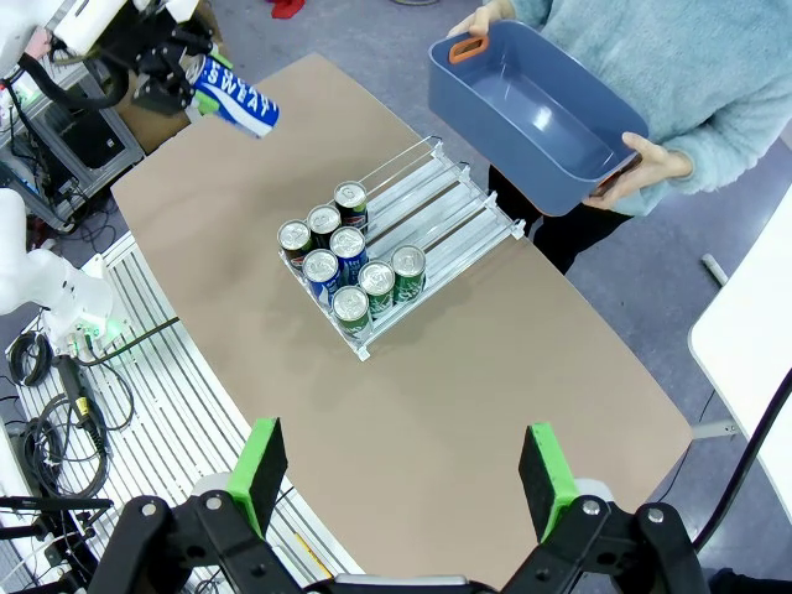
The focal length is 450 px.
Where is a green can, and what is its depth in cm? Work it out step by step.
Pixel: (350, 302)
Edge pixels: (334, 315), (368, 310)
Size in the image = √((368 - 334)² + (315 - 310)²) = 34 px
Real size ≈ 4.6 cm
Distance = focal length · real size / size in the image = 450 · 4.6 / 34 = 60.9 cm
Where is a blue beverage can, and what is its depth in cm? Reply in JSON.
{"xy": [224, 93], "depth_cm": 43.5}
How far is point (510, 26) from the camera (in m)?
0.579
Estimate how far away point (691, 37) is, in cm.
42.5
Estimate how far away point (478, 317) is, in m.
0.754
